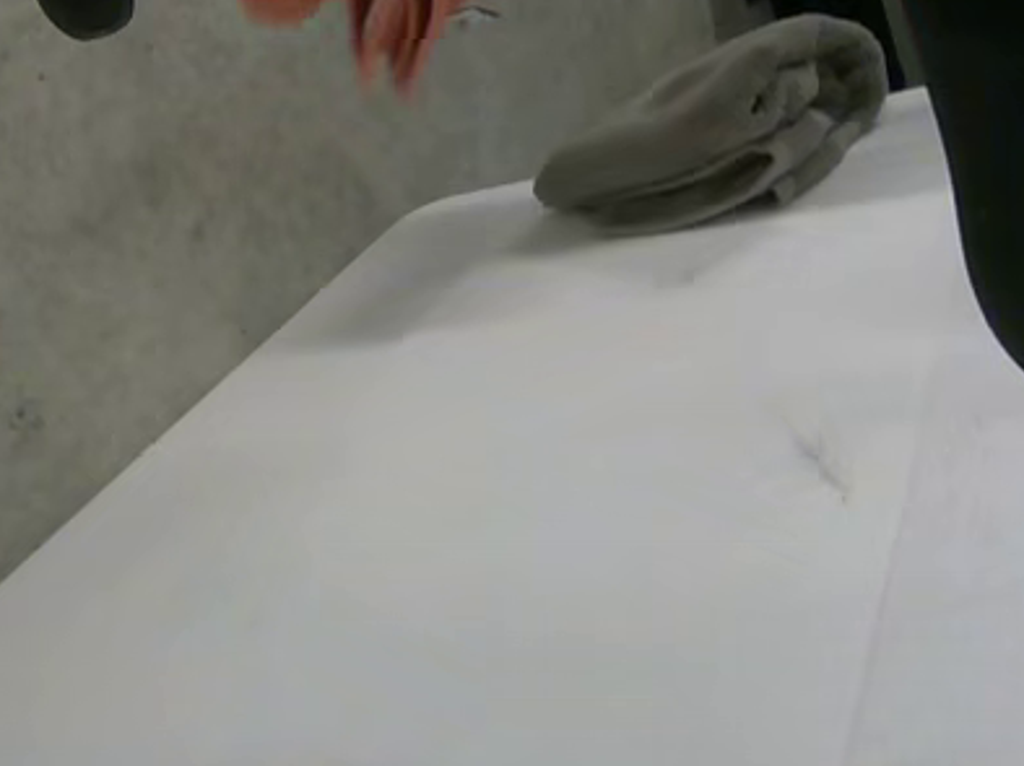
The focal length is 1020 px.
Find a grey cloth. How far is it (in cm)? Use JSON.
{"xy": [760, 118], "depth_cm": 61.4}
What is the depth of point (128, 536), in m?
0.624
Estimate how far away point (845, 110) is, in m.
0.676
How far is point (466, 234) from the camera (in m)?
0.855
